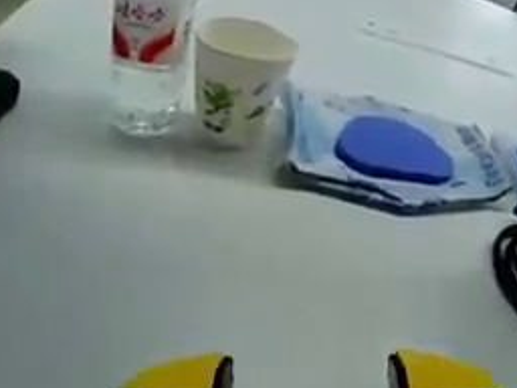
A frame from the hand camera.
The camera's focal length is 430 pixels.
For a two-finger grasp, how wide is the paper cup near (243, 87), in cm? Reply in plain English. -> The width across the paper cup near (243, 87) works out to 6 cm.
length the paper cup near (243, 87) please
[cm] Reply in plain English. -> The estimate for the length of the paper cup near (243, 87) is 9 cm.
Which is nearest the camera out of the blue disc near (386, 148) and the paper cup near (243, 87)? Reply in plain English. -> For the blue disc near (386, 148) versus the paper cup near (243, 87), closer to the camera is the paper cup.
